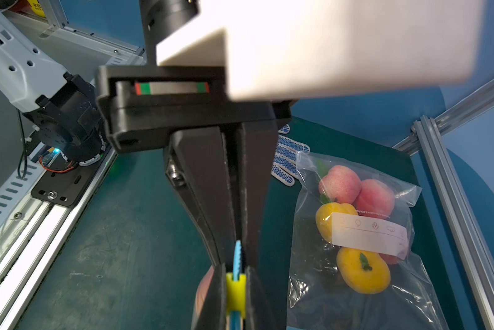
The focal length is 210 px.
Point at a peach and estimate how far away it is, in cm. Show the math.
Location: (340, 183)
Edge pixels: (330, 199), (353, 170)
Size in the image = √((353 − 330)² + (199 − 170)²) = 37 px
Actual size ≈ 7.7 cm
Depth = focal length × actual size ÷ size in the image = 210 × 7.7 ÷ 37 = 43.7 cm
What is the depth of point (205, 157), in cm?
9.2
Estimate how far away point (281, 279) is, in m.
0.373
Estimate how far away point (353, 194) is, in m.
0.415
